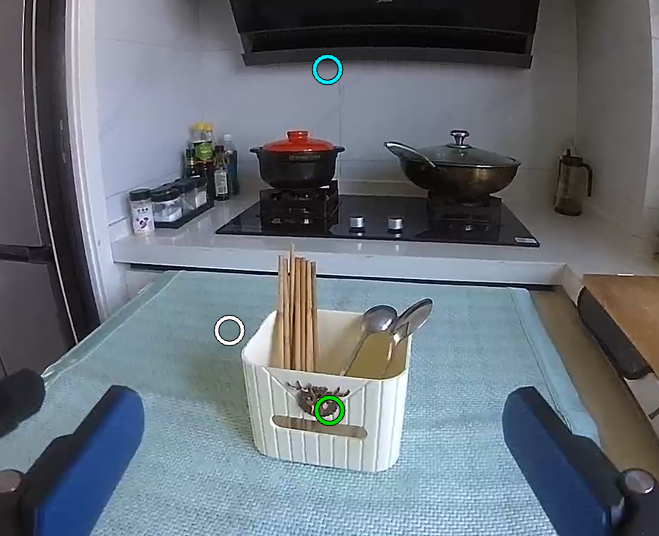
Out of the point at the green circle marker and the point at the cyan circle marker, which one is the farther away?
The farther one is the point at the cyan circle marker.
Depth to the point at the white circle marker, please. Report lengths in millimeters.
Roughly 714 mm.
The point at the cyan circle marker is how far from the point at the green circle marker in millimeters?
Around 1180 mm.
